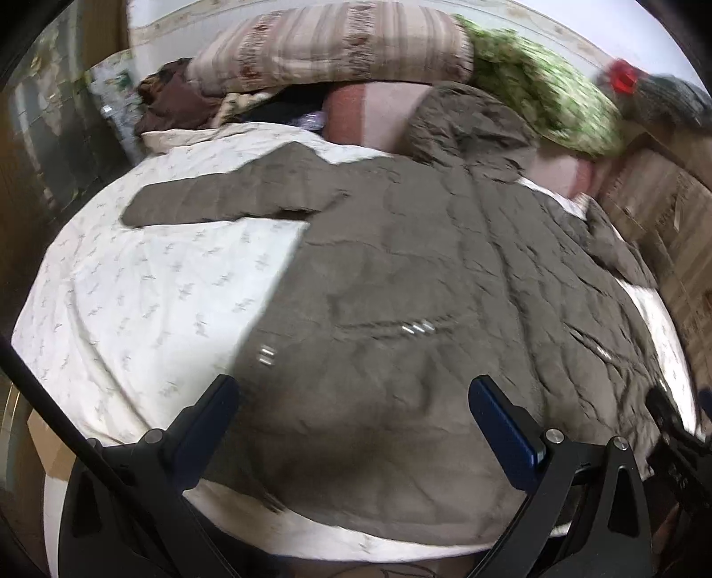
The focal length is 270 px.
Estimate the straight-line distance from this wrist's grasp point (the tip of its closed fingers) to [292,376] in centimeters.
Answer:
9.6

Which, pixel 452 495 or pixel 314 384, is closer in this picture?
pixel 452 495

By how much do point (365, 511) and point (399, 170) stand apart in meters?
0.520

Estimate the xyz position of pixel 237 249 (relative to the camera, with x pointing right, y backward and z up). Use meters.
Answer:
(-0.166, -0.356, 0.066)

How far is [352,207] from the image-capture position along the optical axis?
1.204 ft

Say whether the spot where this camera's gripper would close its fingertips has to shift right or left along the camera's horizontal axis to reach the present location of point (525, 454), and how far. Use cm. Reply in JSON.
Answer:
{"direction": "right", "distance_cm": 5.0}

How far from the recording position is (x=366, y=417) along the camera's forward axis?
0.190m

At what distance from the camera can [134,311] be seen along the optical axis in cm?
26.6

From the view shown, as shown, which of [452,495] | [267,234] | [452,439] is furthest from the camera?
[267,234]

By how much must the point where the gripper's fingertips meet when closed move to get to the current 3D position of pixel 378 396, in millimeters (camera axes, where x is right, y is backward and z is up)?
(19, -72, -44)

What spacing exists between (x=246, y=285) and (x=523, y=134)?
664 mm

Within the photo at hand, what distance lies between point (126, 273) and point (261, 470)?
35.4 cm

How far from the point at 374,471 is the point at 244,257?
303 millimetres

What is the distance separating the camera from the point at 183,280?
310mm

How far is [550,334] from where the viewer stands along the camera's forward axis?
0.887ft

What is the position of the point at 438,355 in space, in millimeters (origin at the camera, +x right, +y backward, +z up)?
(74, -231, -52)

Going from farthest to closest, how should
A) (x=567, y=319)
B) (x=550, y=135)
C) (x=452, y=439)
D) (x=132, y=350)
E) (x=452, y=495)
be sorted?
(x=550, y=135) → (x=567, y=319) → (x=132, y=350) → (x=452, y=439) → (x=452, y=495)

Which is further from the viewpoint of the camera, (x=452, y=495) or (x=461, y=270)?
(x=461, y=270)

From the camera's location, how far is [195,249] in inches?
13.73

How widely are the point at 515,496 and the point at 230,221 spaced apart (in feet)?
1.634

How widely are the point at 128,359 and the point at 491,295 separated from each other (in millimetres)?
440

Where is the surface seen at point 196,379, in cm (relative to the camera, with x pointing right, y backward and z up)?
(-16.2, -23.3, -8.4)

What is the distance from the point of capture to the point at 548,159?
1.815ft

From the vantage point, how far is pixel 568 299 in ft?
1.019

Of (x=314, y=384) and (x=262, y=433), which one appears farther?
(x=314, y=384)

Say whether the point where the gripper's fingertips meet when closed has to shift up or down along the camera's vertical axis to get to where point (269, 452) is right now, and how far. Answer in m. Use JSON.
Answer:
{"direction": "down", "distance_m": 0.079}

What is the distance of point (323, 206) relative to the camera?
36.8 centimetres
